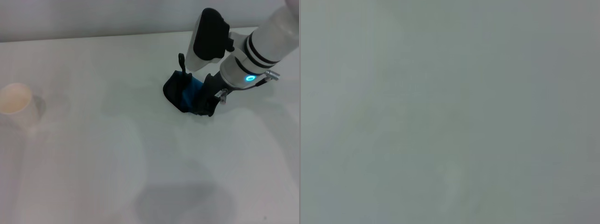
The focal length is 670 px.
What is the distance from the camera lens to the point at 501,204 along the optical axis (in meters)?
0.250

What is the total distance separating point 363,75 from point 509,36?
0.061m

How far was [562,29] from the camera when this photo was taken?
0.276 m

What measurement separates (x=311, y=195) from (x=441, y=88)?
0.215 feet

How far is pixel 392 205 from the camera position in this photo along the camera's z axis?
24.6 centimetres

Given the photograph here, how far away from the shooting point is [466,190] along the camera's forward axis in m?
0.251

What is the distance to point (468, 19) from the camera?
0.275 metres

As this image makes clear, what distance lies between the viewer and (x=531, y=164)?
0.841ft

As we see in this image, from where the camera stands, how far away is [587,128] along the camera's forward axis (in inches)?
10.35

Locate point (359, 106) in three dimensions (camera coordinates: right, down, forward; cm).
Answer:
(-3.5, -0.2, 25.8)

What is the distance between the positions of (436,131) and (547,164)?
0.044 meters

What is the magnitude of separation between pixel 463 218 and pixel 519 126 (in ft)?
0.140

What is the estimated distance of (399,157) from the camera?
0.252 metres

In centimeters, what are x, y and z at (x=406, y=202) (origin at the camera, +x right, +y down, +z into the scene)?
(-1.6, 3.3, 24.7)

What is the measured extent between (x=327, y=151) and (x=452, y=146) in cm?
4.8

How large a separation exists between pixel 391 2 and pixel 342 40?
0.026m

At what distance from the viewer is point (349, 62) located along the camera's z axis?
0.263 metres

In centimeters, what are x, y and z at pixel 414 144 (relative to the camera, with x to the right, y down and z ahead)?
(-1.4, 1.2, 25.4)
